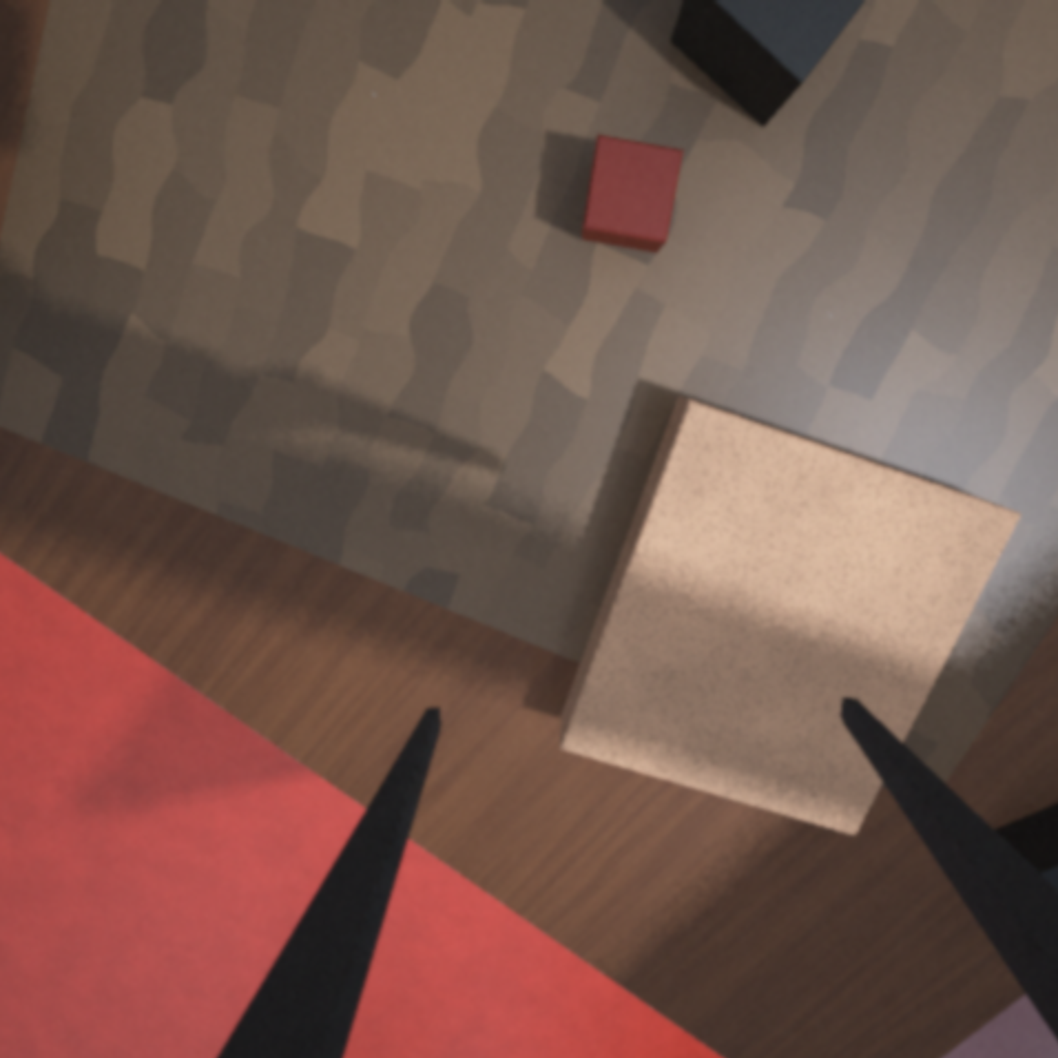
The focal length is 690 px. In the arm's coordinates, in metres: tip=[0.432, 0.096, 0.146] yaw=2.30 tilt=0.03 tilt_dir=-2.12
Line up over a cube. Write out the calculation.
Cube: pixel (631, 193)
Going straight down, the gripper lands at: (609, 541)
Gap right in the image ≈ 0.006 m
Gap up in the image ≈ 0.119 m
Image right, in the arm's axes = (cos(yaw), sin(yaw)) = (cos(2.30), sin(2.30)) = (-0.666, 0.746)
Image up, in the arm's axes = (-sin(yaw), cos(yaw)) = (-0.746, -0.666)
Move = gap right × image right + gap up × image up = 0.006 × (-0.666, 0.746) + 0.119 × (-0.746, -0.666) = (-0.093, -0.075) m
Target = tip + move = (0.432, 0.096) + (-0.093, -0.075) = (0.339, 0.021) m
Length of the move = √((-0.093)² + (-0.075)²) = 0.119 m
Lined up before the move (within 0.02 m)? 0.119 ≥ 0.02, so no
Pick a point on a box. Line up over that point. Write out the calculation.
Box: pixel (775, 616)
Going straight down, the gripper lands at: (609, 541)
Gap right in the image ≈ 0.059 m
Gap up in the image ≈ -0.022 m
Image right, in the arm's axes = (cos(yaw), sin(yaw)) = (cos(2.30), sin(2.30)) = (-0.666, 0.746)
Image up, in the arm's axes = (-sin(yaw), cos(yaw)) = (-0.746, -0.666)
Move = gap right × image right + gap up × image up = 0.059 × (-0.666, 0.746) + (-0.022) × (-0.746, -0.666) = (-0.023, 0.059) m
Target = tip + move = (0.432, 0.096) + (-0.023, 0.059) = (0.409, 0.155) m
Length of the move = √((-0.023)² + 0.059²) = 0.063 m
Lined up before the move (within 0.02 m)? 0.063 ≥ 0.02, so no
